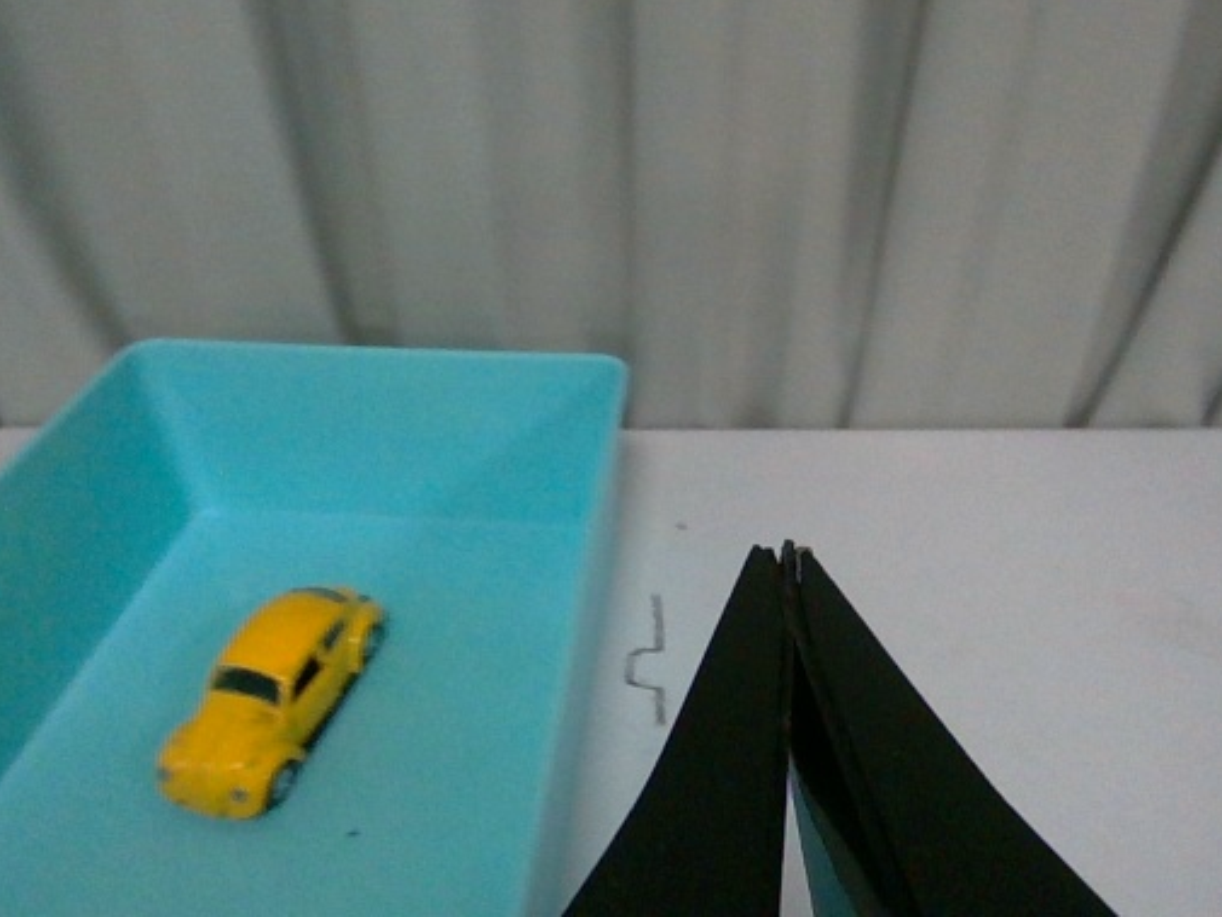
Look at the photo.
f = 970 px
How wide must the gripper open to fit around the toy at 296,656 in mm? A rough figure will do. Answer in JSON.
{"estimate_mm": 49}
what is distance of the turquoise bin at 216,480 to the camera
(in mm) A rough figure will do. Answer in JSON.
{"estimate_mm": 497}
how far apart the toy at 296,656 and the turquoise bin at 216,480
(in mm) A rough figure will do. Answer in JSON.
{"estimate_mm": 156}
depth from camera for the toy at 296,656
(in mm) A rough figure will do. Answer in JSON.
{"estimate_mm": 379}
